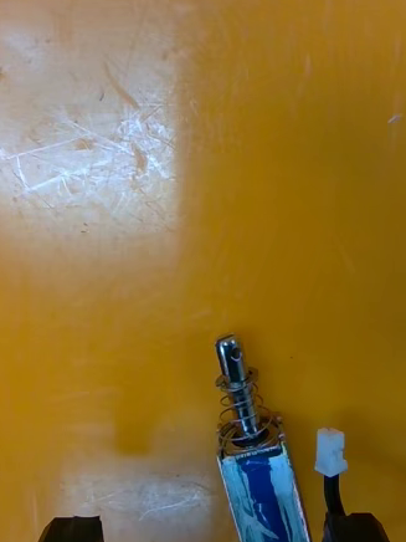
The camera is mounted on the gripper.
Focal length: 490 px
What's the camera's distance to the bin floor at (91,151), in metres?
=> 0.11 metres
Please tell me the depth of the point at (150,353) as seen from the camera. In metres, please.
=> 0.11 metres
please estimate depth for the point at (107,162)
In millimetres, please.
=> 106 millimetres
